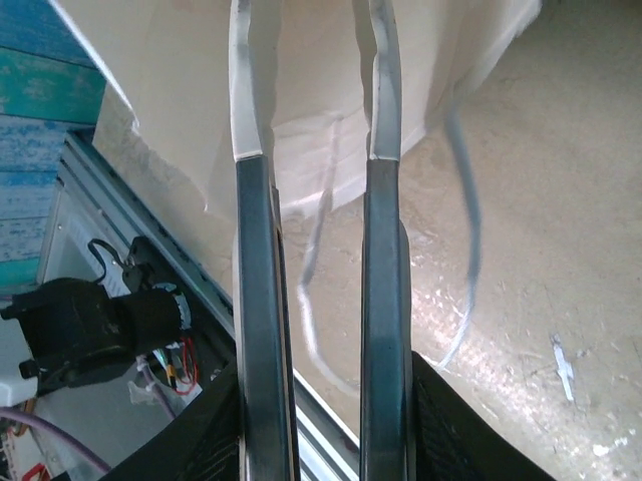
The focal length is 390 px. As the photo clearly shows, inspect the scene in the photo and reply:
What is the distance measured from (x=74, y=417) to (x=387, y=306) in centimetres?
72.2

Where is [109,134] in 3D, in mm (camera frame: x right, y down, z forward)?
(-258, -126, 476)

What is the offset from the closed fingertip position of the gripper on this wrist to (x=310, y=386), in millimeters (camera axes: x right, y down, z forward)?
(-10, 93, 237)

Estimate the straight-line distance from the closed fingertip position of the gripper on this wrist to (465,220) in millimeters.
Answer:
180

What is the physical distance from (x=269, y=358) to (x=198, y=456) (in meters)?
0.02

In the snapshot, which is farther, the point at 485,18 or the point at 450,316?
the point at 450,316

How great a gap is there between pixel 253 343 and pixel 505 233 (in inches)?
7.89

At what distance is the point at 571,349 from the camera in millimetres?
219

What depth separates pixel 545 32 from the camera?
21.1cm

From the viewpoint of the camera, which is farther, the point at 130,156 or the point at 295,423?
the point at 130,156

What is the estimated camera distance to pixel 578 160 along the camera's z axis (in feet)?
0.69

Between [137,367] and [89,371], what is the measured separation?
17.7 centimetres

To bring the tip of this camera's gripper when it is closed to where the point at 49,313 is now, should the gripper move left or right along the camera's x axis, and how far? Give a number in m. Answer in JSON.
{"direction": "left", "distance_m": 0.213}

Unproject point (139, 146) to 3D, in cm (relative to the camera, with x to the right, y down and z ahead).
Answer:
(-20.5, -10.4, 44.3)

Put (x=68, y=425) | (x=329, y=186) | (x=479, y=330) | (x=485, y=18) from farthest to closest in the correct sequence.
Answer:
(x=68, y=425) → (x=329, y=186) → (x=479, y=330) → (x=485, y=18)

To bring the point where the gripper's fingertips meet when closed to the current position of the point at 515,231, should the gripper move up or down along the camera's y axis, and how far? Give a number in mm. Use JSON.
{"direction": "up", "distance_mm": 36}

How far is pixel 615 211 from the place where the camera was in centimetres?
20.2

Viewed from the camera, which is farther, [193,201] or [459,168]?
[193,201]

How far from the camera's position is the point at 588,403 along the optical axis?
217 millimetres

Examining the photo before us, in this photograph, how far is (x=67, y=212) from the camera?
56.0 centimetres

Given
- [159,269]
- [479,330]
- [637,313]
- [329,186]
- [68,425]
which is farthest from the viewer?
[68,425]

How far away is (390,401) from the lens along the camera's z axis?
0.243ft

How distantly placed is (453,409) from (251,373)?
0.04 m

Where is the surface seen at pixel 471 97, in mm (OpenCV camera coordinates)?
(91, -85, 236)

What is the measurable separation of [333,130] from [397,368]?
9.27 inches

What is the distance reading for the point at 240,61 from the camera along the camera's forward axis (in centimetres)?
9.0

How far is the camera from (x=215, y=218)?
38.1 cm
